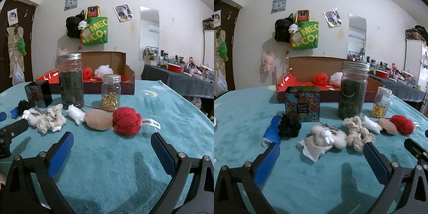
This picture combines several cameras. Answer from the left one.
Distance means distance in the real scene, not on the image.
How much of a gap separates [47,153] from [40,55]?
5.901 ft

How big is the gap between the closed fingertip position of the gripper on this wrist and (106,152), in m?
0.030

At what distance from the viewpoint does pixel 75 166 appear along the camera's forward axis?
109mm

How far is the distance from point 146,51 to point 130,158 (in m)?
1.459

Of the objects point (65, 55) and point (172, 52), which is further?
point (172, 52)

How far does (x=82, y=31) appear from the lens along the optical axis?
3.105 feet

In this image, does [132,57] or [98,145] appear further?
[132,57]

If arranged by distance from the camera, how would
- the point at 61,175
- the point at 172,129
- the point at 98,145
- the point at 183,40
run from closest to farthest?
the point at 61,175 < the point at 98,145 < the point at 172,129 < the point at 183,40

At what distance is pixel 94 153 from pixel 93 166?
0.065 feet

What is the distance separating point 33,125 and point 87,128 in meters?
0.112

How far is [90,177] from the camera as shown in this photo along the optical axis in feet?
0.318

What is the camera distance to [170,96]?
324 mm

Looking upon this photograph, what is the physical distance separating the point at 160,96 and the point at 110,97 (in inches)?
7.97

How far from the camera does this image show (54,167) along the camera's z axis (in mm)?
63

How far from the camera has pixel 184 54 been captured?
112.0 cm

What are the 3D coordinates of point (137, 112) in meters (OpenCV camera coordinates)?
(0.069, 0.013, 0.226)

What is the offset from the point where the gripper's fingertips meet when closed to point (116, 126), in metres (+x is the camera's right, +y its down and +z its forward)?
(0.008, -0.002, 0.035)

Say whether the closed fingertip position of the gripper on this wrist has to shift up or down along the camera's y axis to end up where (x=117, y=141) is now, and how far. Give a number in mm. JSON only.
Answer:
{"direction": "down", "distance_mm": 19}

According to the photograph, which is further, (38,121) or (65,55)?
(65,55)

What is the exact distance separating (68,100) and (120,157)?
0.540 ft

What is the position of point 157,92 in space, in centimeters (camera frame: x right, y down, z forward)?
(19.6, -5.7, 35.6)

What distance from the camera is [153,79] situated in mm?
1008

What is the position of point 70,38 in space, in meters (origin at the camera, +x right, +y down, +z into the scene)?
(-0.529, -0.967, 1.138)

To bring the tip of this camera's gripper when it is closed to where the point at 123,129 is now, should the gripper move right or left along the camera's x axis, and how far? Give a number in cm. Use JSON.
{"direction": "right", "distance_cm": 1.9}

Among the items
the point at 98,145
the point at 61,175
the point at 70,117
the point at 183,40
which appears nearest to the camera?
the point at 61,175

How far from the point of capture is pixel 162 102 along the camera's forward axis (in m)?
0.271

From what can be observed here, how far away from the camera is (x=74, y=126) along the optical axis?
0.593 feet
